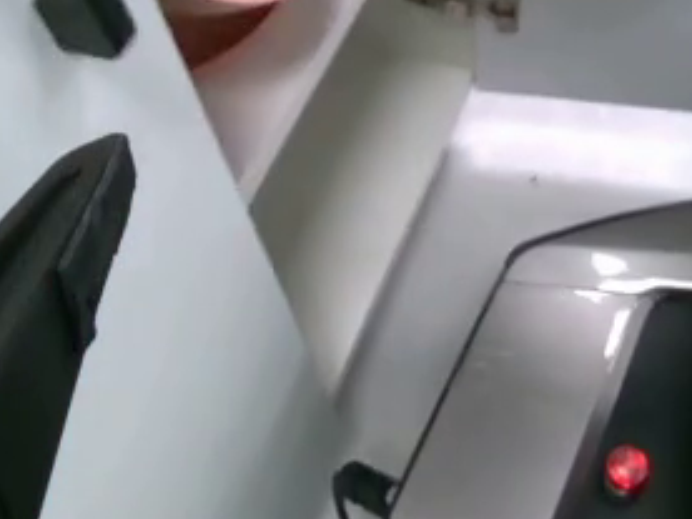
Identify whichever of the point at (367,435) and the point at (633,435) lies farther from the camera.
(A) the point at (633,435)
(B) the point at (367,435)
(B) the point at (367,435)
Give me the range from the camera to the point at (249,402).
(A) 21.4 centimetres
(B) 41.7 centimetres
(B) 41.7 centimetres
Need the farther of the point at (660,299) and the point at (121,510) from the camera.
(A) the point at (121,510)
(B) the point at (660,299)
(B) the point at (660,299)
Of the two, the point at (490,121) and the point at (663,272), which is closest to the camera?
(A) the point at (490,121)
(B) the point at (663,272)
(B) the point at (663,272)
The point at (660,299) to the point at (663,272), how far? In cm, please.
1.8 centimetres
